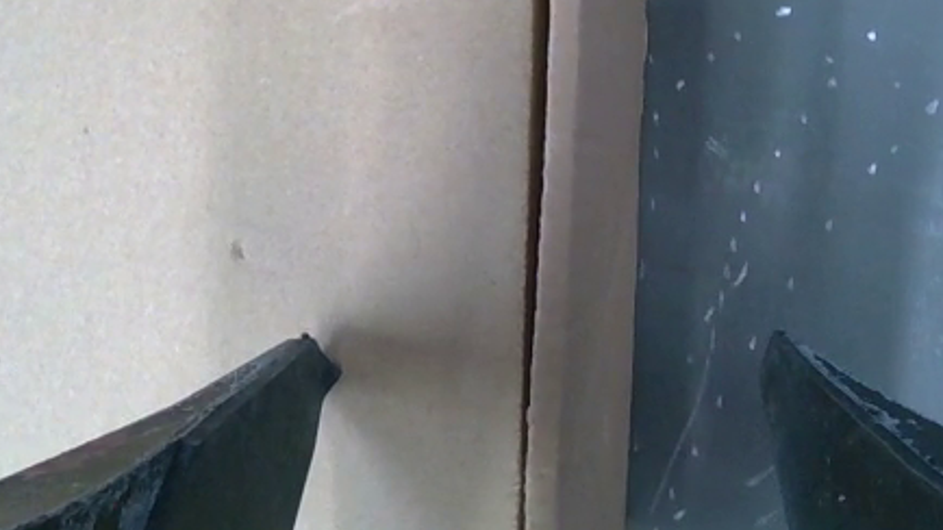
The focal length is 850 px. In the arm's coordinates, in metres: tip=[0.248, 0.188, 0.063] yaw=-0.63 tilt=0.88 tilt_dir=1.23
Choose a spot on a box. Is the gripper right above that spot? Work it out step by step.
Box: pixel (263, 24)
Going straight down, the gripper lands at: (543, 355)
Error right in the picture ≈ -0.047 m
Error up in the picture ≈ 0.057 m
Picture right, in the arm's axes = (cos(yaw), sin(yaw)) = (cos(-0.63), sin(-0.63)) = (0.808, -0.589)
Picture up, in the arm's axes = (-sin(yaw), cos(yaw)) = (0.589, 0.808)
Move = error right × picture right + error up × picture up = -0.047 × (0.808, -0.589) + 0.057 × (0.589, 0.808) = (-0.004, 0.074) m
Target = tip + move = (0.248, 0.188) + (-0.004, 0.074) = (0.244, 0.262) m
Distance to move = √((-0.004)² + 0.074²) = 0.074 m
Lined up (within 0.02 m)? 0.074 ≥ 0.02, so no
